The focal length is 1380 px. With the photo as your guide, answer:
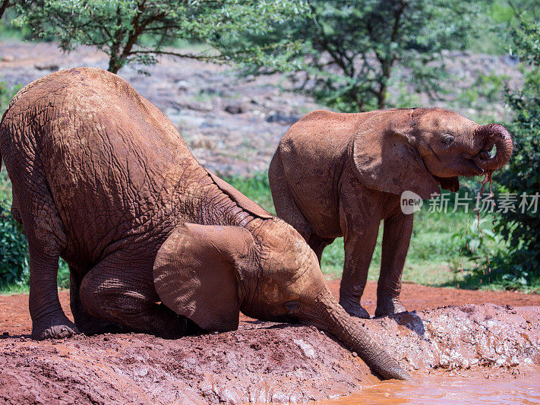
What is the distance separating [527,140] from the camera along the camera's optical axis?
1975 centimetres

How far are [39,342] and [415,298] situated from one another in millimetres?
8790

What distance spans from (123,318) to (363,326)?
219 centimetres

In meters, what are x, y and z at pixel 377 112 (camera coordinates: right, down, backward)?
(1.10, -0.92, -14.11)

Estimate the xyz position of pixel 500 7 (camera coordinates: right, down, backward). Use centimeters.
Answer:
(1073, -910, -6429)

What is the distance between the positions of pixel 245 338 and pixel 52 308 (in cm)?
169

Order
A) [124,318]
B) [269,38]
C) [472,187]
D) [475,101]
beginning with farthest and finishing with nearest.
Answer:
1. [475,101]
2. [269,38]
3. [472,187]
4. [124,318]

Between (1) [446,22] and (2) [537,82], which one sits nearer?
(2) [537,82]

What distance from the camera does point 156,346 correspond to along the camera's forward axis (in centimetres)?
1052

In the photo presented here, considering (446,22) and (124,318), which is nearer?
(124,318)

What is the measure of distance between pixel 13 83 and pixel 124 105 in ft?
96.4

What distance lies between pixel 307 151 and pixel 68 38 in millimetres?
7718

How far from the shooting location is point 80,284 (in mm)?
11776

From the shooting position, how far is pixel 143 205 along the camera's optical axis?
11528 mm

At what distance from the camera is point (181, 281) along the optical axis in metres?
11.1

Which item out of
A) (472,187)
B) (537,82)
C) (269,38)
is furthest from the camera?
(269,38)

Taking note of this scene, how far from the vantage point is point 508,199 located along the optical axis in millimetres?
20341

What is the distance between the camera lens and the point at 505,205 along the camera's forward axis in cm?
2034

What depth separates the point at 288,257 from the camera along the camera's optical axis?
1109 cm

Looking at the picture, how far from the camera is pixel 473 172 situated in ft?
40.6

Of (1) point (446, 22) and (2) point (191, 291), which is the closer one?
(2) point (191, 291)

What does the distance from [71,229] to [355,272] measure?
330cm

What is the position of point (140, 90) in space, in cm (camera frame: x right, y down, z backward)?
(-421, -366, -4489)
